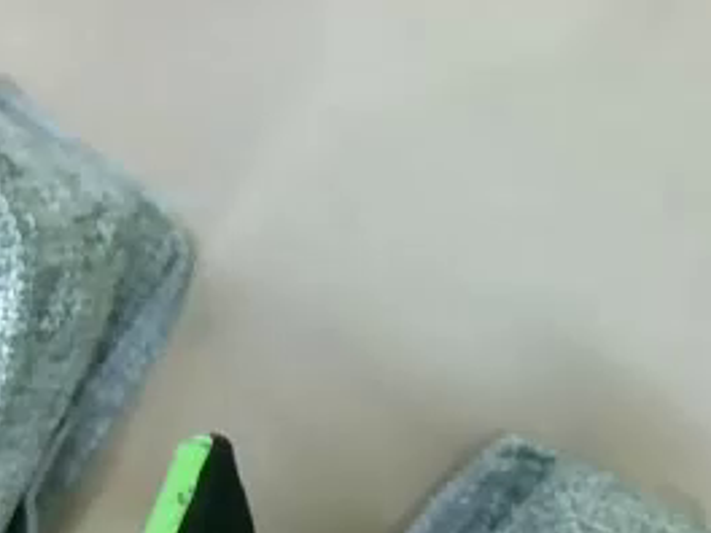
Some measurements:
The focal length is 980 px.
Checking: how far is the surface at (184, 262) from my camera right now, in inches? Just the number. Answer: 8.8
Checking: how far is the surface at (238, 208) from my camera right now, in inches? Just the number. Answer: 8.9
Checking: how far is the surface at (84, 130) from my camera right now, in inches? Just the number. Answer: 8.8
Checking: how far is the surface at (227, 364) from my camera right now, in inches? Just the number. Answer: 8.9
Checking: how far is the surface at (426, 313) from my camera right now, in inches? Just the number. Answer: 8.8
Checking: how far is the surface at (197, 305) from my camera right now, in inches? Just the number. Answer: 8.8
